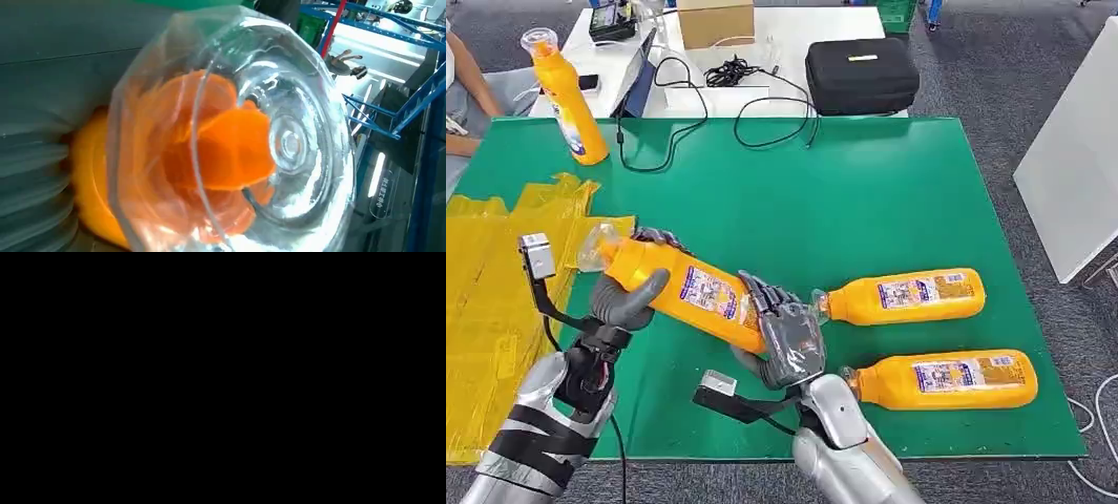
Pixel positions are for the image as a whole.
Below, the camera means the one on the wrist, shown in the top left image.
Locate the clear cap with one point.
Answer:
(237, 136)

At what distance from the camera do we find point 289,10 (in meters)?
0.706
